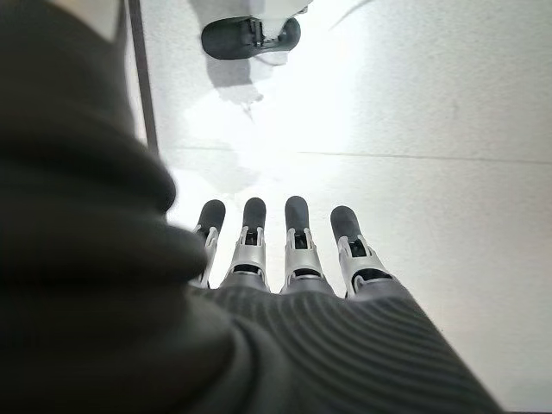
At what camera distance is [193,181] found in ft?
1.931

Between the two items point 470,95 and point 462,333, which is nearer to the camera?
point 470,95

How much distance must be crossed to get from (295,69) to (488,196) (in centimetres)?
47.2

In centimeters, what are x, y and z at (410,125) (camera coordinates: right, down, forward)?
(30.4, -16.4, 49.9)

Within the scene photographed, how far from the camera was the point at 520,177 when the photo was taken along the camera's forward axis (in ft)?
1.656

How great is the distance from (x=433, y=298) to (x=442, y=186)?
287 millimetres

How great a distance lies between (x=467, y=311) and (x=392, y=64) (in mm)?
608

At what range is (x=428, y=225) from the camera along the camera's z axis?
1.852ft

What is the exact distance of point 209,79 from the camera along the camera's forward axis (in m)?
0.506

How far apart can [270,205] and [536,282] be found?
0.640 metres

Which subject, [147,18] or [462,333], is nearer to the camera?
[147,18]

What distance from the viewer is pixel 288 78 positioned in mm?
495

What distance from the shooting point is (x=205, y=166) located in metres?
0.573

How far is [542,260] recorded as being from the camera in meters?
0.557

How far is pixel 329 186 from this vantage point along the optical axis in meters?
0.564

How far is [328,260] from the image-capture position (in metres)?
0.634

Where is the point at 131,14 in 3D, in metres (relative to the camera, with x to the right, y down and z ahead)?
(-0.211, -0.335, 0.436)

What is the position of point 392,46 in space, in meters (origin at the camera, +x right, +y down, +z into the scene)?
(0.247, -0.293, 0.457)

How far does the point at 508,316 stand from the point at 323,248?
0.489 m

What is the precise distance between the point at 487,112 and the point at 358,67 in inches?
10.11
